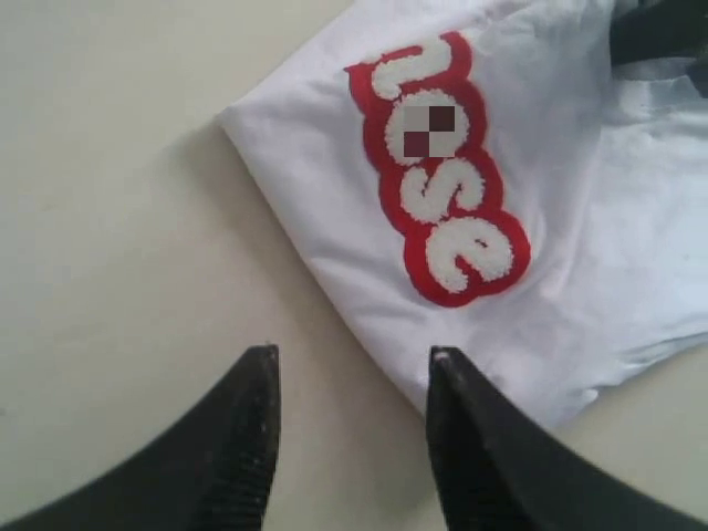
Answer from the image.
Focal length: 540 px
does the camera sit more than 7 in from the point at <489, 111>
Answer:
yes
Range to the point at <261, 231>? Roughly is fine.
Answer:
12 in or so.
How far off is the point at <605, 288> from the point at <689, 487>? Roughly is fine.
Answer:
Roughly 5 in.
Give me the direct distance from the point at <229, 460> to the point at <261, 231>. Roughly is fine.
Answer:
My estimate is 9 in.
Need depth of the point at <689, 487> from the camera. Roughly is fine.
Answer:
Approximately 13 in.
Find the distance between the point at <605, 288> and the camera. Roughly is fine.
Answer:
That's 13 in.
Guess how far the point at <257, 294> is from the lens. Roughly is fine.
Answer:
Somewhere near 12 in.
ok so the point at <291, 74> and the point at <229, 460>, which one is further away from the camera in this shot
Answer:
I'd go with the point at <291, 74>.
